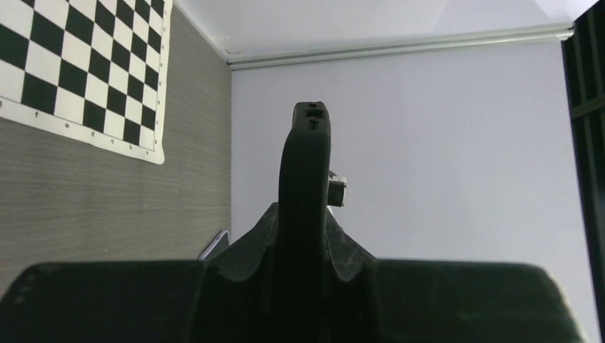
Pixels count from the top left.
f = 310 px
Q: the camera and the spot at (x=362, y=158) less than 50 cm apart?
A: no
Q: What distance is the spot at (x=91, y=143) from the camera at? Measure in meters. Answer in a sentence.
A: Measured from the camera, the spot at (x=91, y=143) is 0.409 m away.
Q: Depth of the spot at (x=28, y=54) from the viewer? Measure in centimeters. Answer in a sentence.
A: The camera sees the spot at (x=28, y=54) at a depth of 33.2 cm.
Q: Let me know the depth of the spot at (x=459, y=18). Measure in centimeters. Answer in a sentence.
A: From where the picture was taken, the spot at (x=459, y=18) is about 77.2 cm away.
